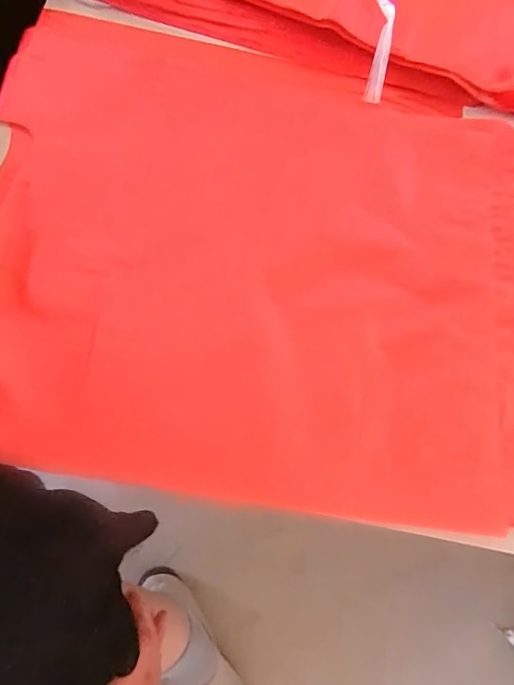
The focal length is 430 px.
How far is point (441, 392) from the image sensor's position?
35.4 cm

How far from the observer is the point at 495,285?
1.242 ft

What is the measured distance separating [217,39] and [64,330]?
330mm

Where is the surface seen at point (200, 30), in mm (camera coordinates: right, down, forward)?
(-60, -317, 415)

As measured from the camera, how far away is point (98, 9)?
1.326 ft

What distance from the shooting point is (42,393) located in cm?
31.8

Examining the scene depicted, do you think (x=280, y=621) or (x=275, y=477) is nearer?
(x=275, y=477)

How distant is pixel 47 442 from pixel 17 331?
0.287 ft

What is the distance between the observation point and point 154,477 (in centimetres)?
31.8

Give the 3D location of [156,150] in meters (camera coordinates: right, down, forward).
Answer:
(-0.097, -0.181, 0.387)

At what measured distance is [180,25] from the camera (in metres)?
0.41

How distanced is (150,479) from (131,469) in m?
0.01

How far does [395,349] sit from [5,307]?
309 mm

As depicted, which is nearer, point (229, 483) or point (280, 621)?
point (229, 483)

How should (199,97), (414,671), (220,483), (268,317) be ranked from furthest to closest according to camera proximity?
(414,671) → (199,97) → (268,317) → (220,483)

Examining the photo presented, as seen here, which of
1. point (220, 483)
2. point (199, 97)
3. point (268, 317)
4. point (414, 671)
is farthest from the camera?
point (414, 671)

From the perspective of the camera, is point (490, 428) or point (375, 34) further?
point (375, 34)

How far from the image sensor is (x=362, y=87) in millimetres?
422

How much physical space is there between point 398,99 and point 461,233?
6.15 inches

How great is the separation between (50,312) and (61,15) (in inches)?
12.15

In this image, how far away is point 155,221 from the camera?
366 millimetres

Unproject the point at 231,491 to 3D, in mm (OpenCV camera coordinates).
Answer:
(-21, 105, 321)

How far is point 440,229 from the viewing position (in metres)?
0.39
